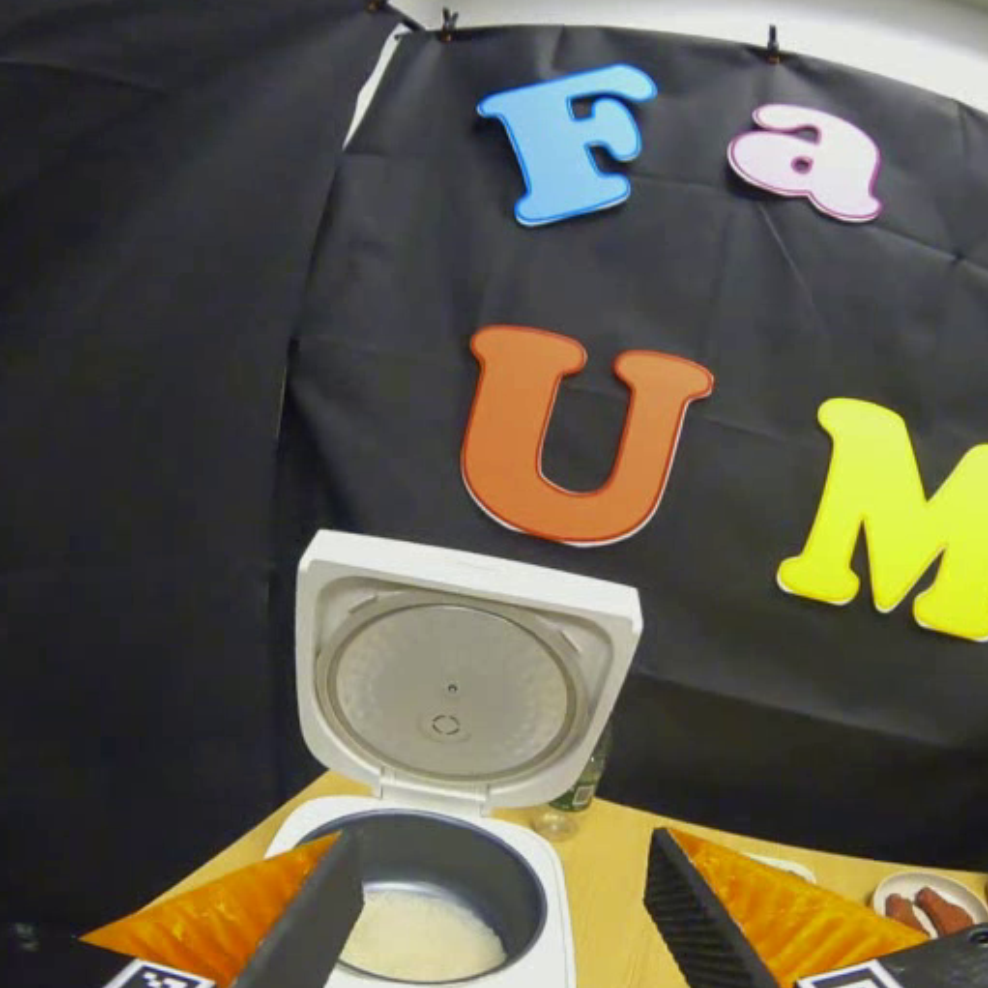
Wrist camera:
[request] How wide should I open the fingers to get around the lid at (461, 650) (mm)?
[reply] About 220 millimetres across.
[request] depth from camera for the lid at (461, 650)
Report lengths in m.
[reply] Around 0.397 metres.
